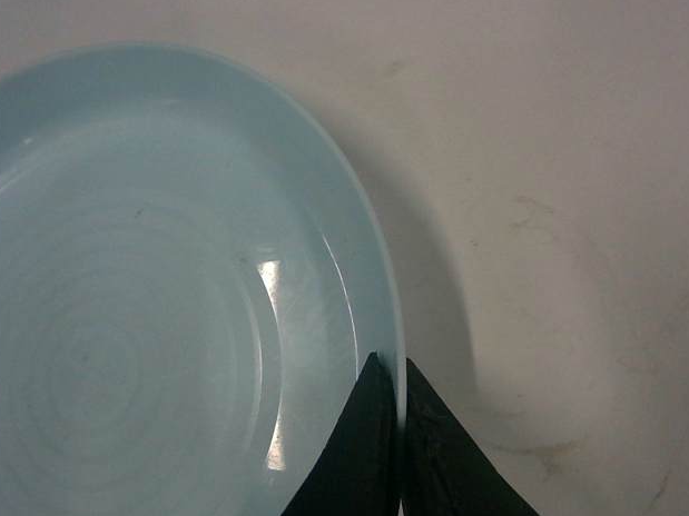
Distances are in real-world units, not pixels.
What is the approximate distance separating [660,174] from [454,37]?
0.071 metres

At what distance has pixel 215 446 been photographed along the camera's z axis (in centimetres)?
10.9

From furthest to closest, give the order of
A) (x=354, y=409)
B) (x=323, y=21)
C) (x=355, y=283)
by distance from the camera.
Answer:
(x=323, y=21)
(x=355, y=283)
(x=354, y=409)

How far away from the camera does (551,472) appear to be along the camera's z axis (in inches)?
4.10

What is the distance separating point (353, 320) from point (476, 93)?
3.17 inches

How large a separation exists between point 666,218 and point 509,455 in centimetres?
7.4

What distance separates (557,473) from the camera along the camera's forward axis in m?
0.104

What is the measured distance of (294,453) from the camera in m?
0.100

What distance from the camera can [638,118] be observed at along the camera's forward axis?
4.90 inches

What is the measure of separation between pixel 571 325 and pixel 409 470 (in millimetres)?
61

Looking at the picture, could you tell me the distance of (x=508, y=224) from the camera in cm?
12.1

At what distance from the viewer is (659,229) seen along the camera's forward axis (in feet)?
0.376

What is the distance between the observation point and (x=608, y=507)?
0.332 ft

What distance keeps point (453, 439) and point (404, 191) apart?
0.073 m

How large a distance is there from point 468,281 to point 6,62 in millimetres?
187

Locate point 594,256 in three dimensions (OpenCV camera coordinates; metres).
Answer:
(0.065, 0.000, 0.115)

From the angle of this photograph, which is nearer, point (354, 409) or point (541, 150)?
point (354, 409)

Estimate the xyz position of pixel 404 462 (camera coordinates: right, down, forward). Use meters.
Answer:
(0.011, 0.036, 0.078)

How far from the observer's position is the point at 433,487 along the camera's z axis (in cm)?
6.5

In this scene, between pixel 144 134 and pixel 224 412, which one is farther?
pixel 144 134

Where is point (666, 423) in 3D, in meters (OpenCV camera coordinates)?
(0.075, 0.039, 0.103)

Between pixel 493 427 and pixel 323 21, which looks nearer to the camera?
pixel 493 427

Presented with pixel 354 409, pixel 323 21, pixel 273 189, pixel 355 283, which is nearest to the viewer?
pixel 354 409
